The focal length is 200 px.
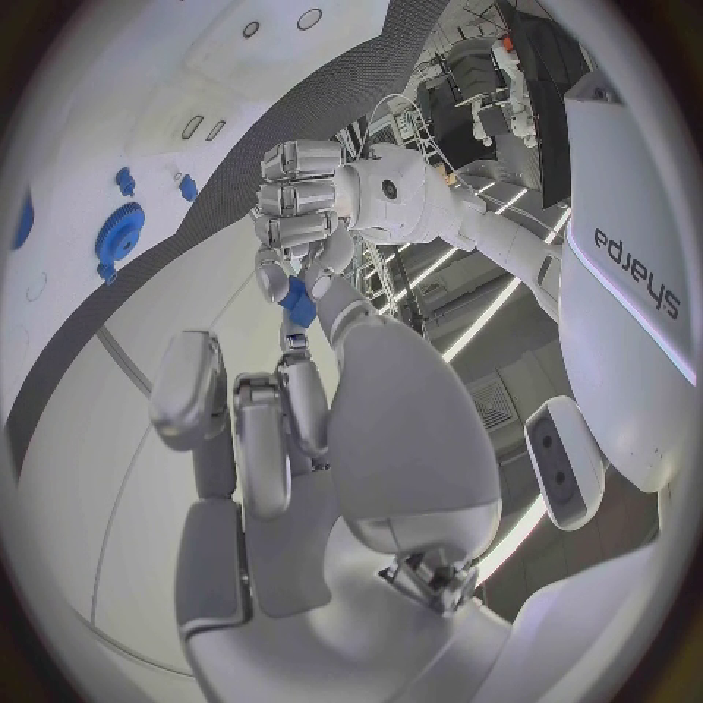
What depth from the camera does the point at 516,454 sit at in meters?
1.837

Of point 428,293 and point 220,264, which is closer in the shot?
point 220,264

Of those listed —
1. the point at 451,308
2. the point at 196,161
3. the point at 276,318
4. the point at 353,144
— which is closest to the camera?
the point at 196,161

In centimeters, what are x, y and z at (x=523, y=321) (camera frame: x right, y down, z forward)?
(257.6, -35.4, 216.3)

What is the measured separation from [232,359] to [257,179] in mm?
914

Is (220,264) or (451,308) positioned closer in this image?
(220,264)

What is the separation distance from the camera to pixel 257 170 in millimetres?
334

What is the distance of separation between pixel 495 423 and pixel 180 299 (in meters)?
3.314

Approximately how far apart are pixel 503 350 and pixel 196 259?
3.426m

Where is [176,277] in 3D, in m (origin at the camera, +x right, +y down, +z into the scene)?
(-0.946, -0.337, 0.849)

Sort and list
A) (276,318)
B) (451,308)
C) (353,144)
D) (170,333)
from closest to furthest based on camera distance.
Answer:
(353,144), (170,333), (276,318), (451,308)

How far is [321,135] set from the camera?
0.389 meters

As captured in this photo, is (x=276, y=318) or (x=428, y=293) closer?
(x=276, y=318)

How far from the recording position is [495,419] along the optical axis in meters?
2.132

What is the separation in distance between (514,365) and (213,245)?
3.384 metres

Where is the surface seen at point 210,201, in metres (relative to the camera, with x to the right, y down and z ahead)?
(-0.252, -0.227, 0.281)

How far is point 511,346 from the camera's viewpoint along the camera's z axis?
7.279ft

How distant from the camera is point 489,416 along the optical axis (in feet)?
7.203

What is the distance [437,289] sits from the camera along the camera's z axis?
3.443m

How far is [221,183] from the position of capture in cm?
26.4

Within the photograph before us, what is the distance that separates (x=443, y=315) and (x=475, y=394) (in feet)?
4.469

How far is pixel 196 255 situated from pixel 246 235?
0.331 meters

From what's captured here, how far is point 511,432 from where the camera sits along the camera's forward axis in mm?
1959
